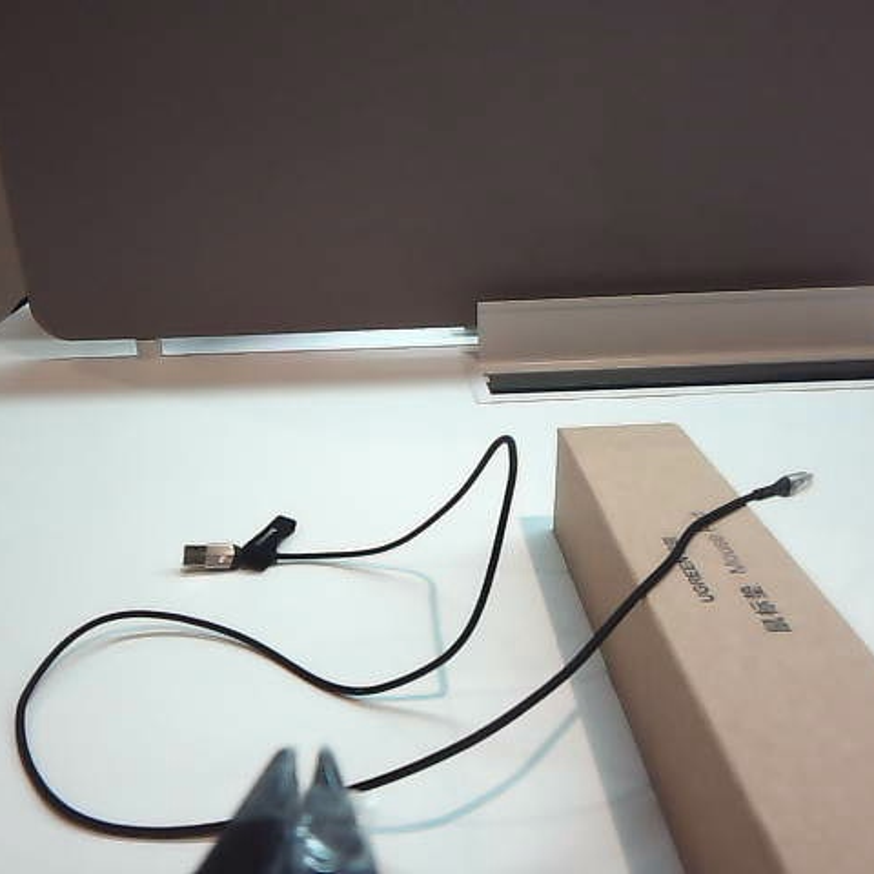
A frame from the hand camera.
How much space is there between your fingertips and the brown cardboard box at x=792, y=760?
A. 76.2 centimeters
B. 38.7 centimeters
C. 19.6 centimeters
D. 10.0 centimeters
C

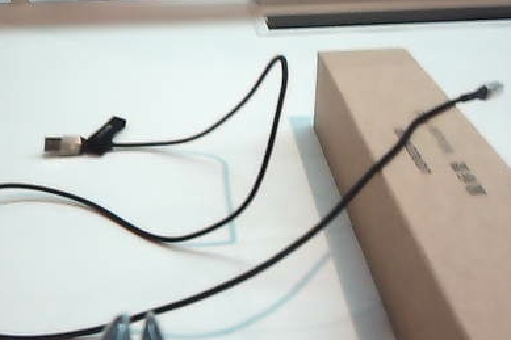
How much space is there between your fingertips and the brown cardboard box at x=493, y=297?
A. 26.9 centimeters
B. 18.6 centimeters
B

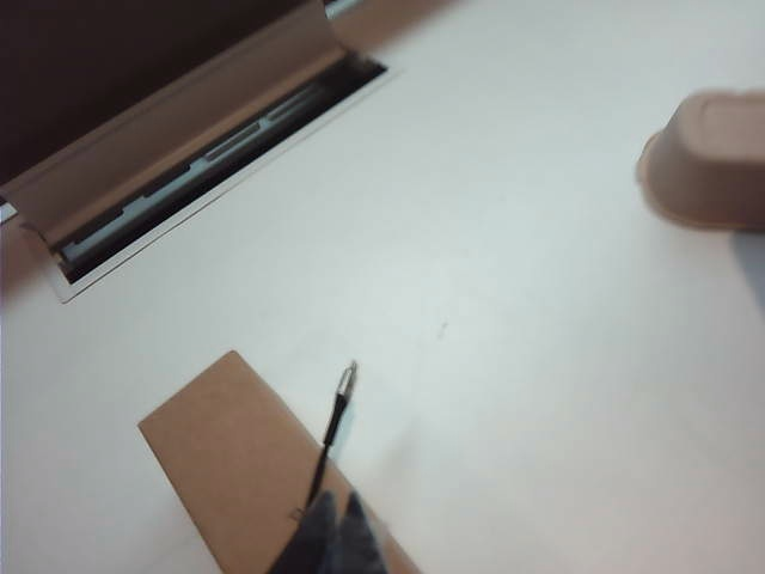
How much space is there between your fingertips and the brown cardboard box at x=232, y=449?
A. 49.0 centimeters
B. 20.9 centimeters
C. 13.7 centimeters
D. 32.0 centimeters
B

